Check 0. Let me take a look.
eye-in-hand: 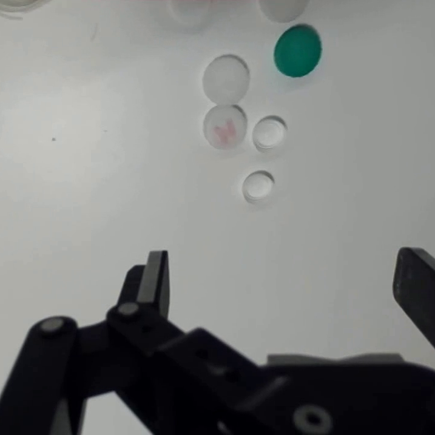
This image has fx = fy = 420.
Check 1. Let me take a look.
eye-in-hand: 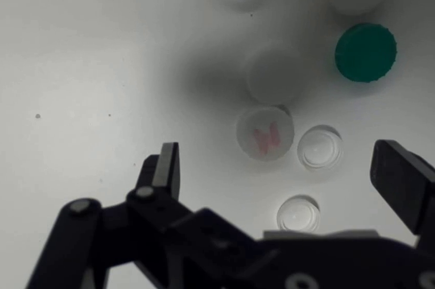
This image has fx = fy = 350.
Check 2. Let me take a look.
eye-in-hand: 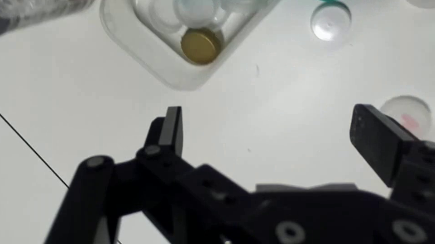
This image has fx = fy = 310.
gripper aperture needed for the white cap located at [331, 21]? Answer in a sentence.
The real-world width of the white cap located at [331, 21] is close to 3.2 cm.
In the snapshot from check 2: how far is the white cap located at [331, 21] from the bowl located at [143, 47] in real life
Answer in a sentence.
The straight-line distance between the bowl located at [143, 47] and the white cap located at [331, 21] is 17.9 cm.
